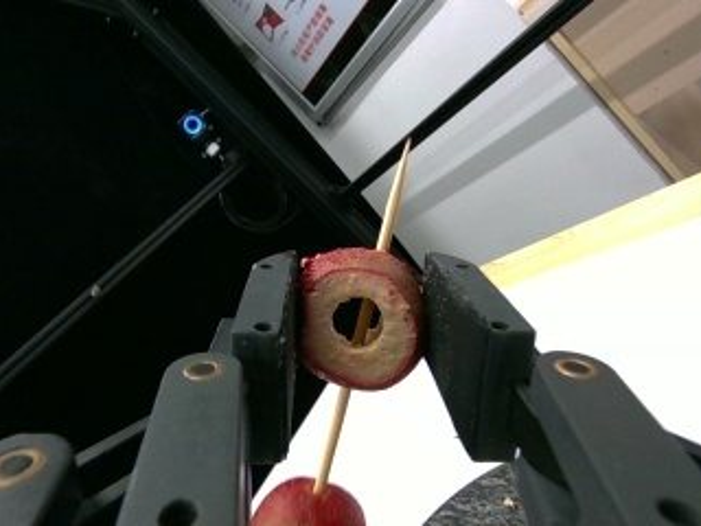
The image puts the surface at x=529, y=134 at a depth of 1.50 metres.
The image puts the surface at x=191, y=97 at a depth of 1.57 metres.
The image puts the surface at x=432, y=413 at a depth of 0.40 metres.
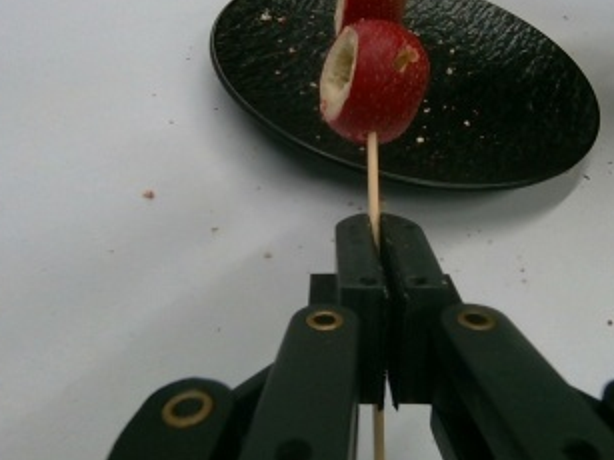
The image puts the surface at x=233, y=119 at a depth of 0.22 metres.
The image puts the surface at x=493, y=279 at a depth of 0.17 metres.
The image puts the surface at x=49, y=53 at a depth of 0.24 metres.
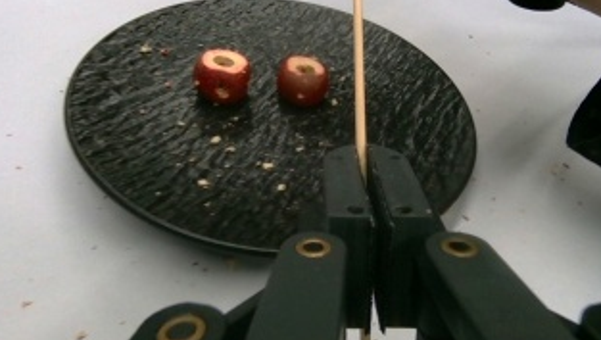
The image puts the surface at x=290, y=212 at a depth of 0.18 metres.
The image puts the surface at x=114, y=24 at a depth of 0.28 metres.
The image puts the black plate at x=150, y=187 at a depth of 0.17 metres.
